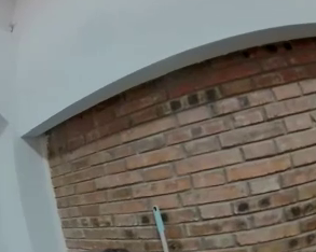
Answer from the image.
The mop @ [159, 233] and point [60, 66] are 80.3 cm apart.
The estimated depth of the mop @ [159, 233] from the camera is 50.8 cm.
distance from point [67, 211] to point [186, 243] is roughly 59.9 cm
